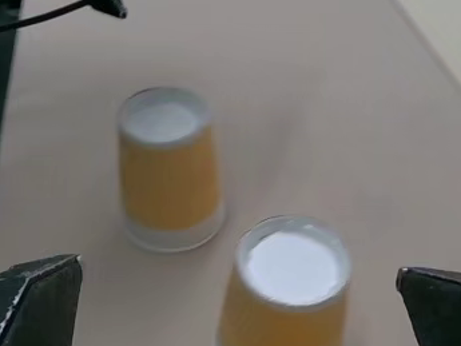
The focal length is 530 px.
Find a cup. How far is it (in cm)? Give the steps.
Pixel: (174, 207)
Edge pixels: (157, 89), (179, 250)
Apparent size = √((179 - 157)² + (250 - 89)²) = 162 px
Physical size ≈ 9.8 cm
Distance = focal length × physical size / apparent size = 530 × 9.8 / 162 = 32.1 cm
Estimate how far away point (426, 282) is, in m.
0.093
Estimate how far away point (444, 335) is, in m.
0.088
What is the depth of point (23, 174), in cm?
38.6
